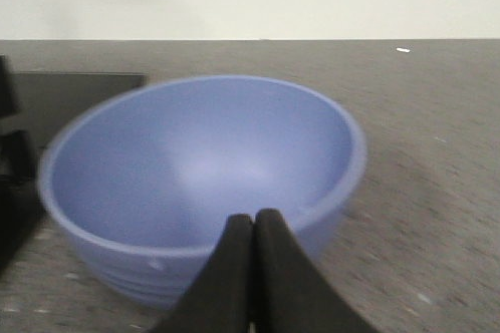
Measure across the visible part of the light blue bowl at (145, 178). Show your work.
True size ≈ 14.2 cm
Edges: (63, 229), (358, 127)
Size in the image = sqrt((358 - 63)^2 + (229 - 127)^2) = 312 px
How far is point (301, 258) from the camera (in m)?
0.090
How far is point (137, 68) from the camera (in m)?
0.496
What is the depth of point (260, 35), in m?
0.564
